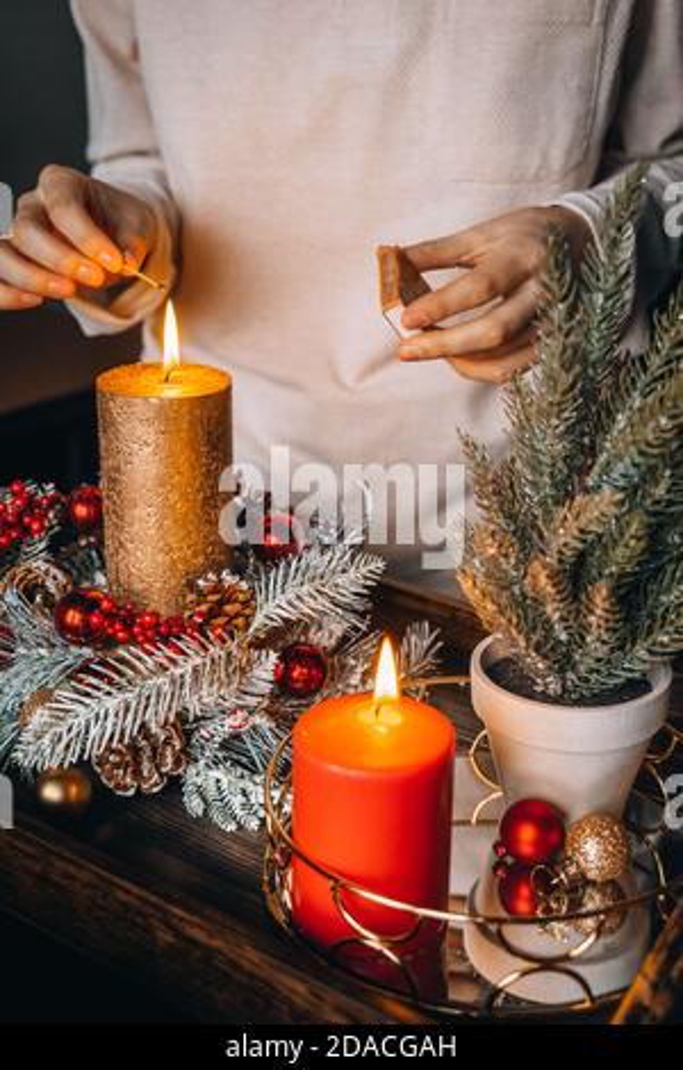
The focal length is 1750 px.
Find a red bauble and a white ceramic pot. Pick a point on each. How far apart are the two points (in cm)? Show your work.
Red bauble: at (533, 832), depth ~ 75.8 cm
White ceramic pot: at (565, 741), depth ~ 75.7 cm
Offset in the image plane ~ 4.2 cm
Depth offset = 75.8 - 75.7 = 0.1 cm
Total distance = sqrt(offset in the image plane**2 + depth offset**2) = sqrt(4.2**2 + 0.1**2) = 4.2 cm
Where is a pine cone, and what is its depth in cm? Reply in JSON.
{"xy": [144, 761], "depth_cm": 88.1}
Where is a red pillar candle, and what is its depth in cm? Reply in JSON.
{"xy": [372, 809], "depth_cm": 72.1}
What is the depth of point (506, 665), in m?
0.808
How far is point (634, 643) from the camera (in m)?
0.764
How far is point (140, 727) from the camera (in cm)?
89.6
